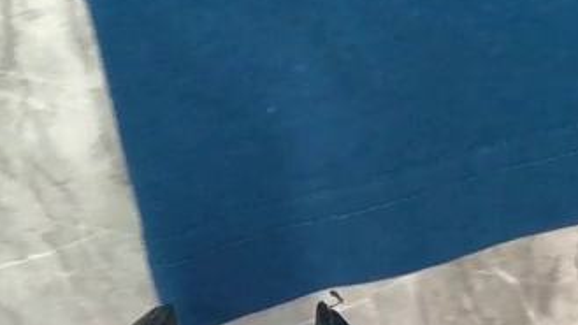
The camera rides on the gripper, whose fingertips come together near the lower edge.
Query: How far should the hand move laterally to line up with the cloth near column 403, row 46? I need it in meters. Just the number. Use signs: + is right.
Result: +0.035
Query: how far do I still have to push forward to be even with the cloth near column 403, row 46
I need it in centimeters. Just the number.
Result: 4.7
